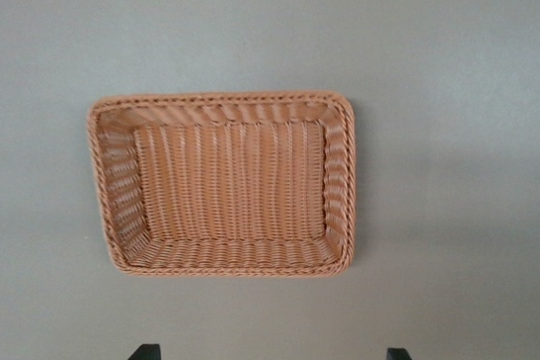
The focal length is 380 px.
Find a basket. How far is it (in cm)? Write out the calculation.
Position in the image: (221, 184)
Edges: (97, 183), (354, 183)
Apparent size = 354 - 97 = 257 px
True size ≈ 34.5 cm
Distance from the camera = focal length · true size / apparent size = 380 · 34.5 / 257 = 51.0 cm
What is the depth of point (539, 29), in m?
0.499
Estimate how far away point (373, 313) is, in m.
0.611
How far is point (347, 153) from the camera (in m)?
0.489
